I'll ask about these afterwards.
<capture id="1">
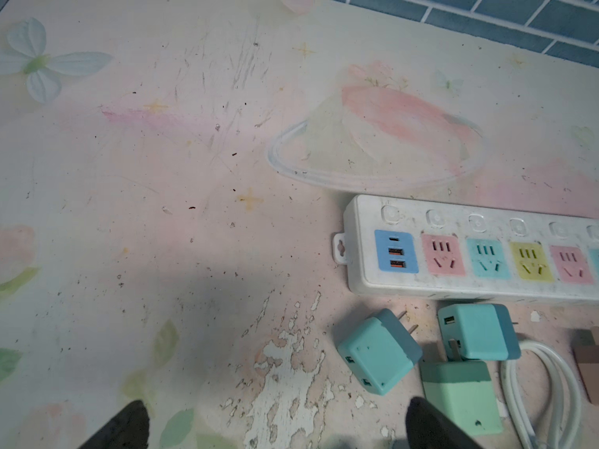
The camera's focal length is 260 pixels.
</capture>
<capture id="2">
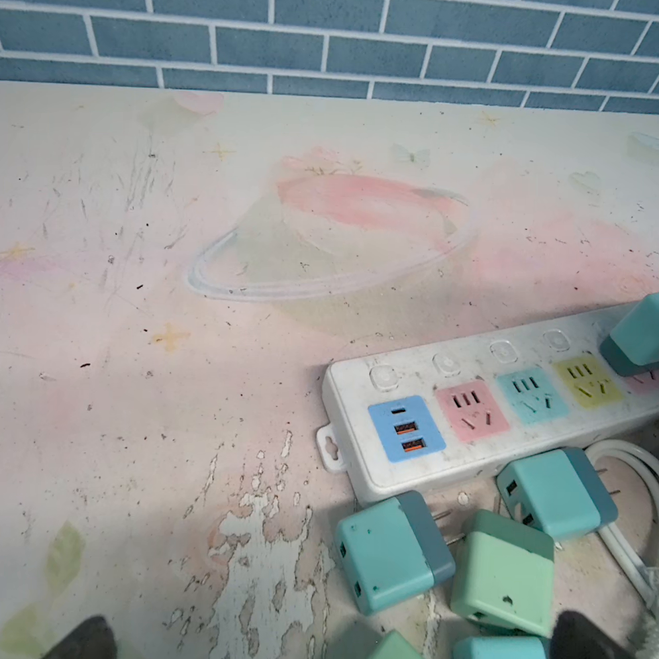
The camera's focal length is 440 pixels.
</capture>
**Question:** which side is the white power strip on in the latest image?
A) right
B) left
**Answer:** A

